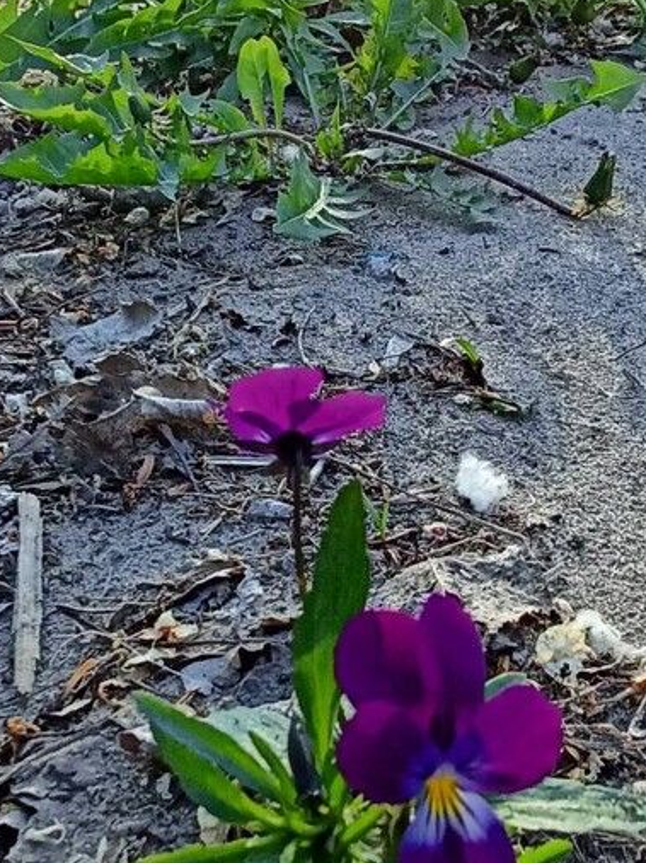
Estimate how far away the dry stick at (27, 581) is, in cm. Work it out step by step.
Edges: (29, 493), (25, 695)
True size ≈ 5.3 cm
Apparent size = √((29 − 25)² + (695 − 493)²) = 202 px
Focal length ≈ 1070 px
Distance from the camera = focal length × true size / apparent size = 1070 × 5.3 / 202 = 28.1 cm
